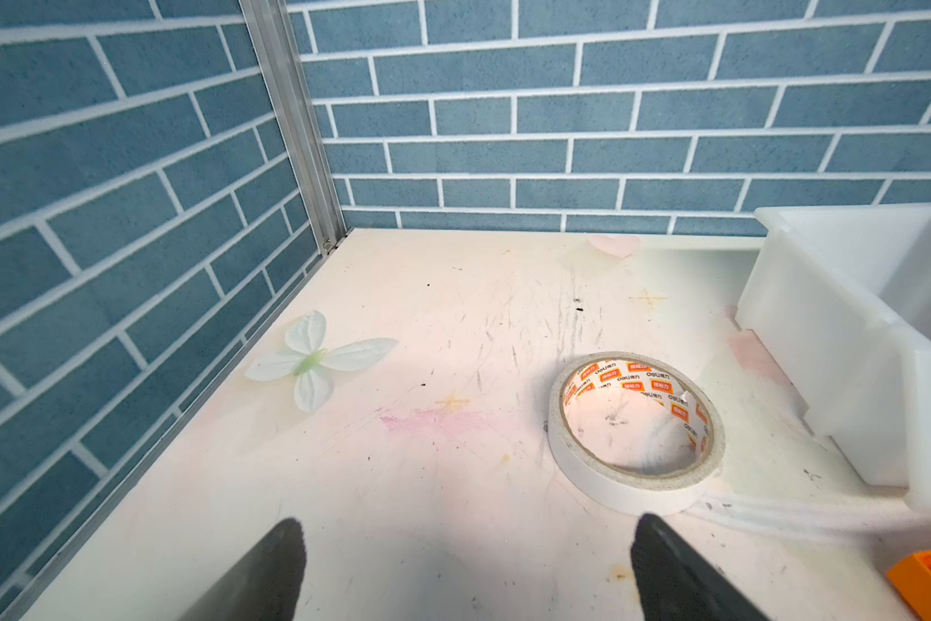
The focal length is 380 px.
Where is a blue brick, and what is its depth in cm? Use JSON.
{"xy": [14, 82], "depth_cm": 22.6}
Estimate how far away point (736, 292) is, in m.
0.346
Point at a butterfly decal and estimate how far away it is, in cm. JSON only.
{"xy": [304, 360], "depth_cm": 30.6}
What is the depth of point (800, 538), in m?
0.188
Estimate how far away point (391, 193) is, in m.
0.472
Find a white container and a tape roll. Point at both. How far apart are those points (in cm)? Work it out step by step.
White container: at (892, 344), depth ~ 18.2 cm
Tape roll: at (632, 492), depth ~ 18.9 cm
Offset in the image plane ~ 14.1 cm
Depth offset = 18.9 - 18.2 = 0.7 cm
Straight-line distance = sqrt(offset in the image plane**2 + depth offset**2) = sqrt(14.1**2 + 0.7**2) = 14.1 cm
